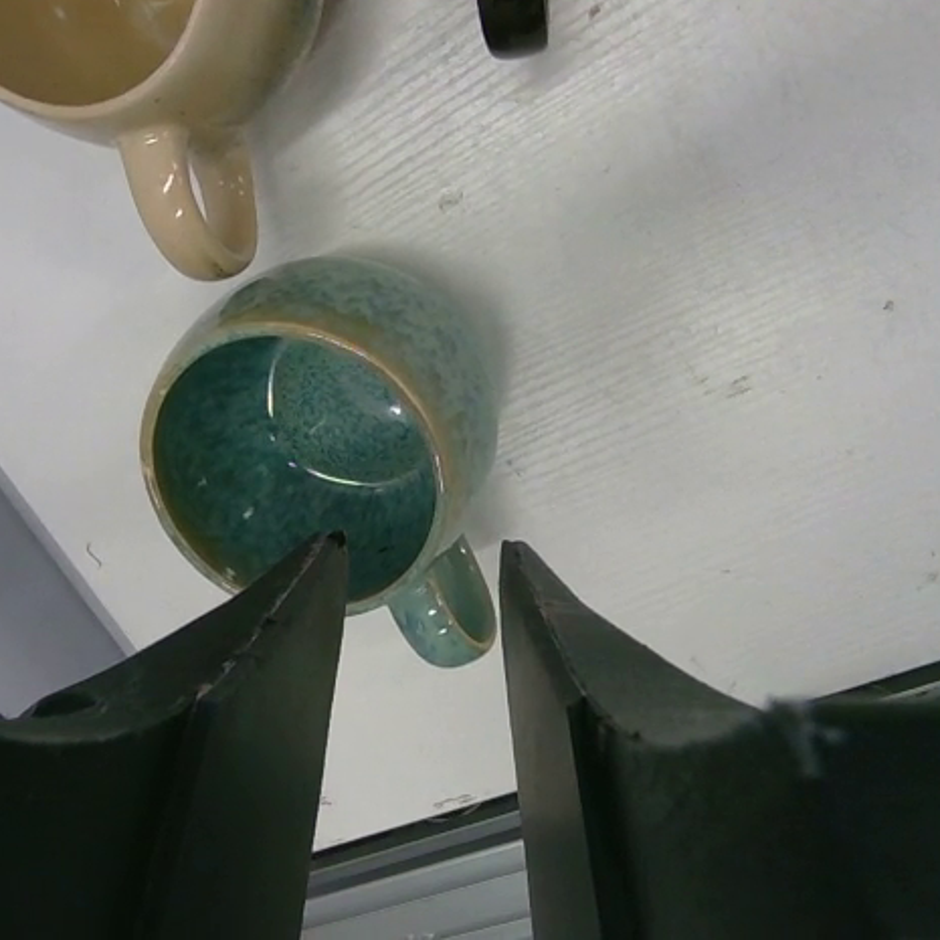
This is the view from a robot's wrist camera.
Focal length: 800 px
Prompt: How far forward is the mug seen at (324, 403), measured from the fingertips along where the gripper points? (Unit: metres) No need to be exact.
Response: about 0.12 m

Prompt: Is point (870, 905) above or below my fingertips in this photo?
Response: below

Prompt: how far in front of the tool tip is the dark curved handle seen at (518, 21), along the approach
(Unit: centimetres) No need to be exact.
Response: about 11 cm

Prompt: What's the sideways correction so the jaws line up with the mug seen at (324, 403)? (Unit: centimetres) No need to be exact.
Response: left 4 cm

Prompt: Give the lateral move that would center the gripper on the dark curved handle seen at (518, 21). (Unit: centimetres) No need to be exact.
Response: right 2 cm

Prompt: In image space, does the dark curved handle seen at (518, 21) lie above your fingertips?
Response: yes

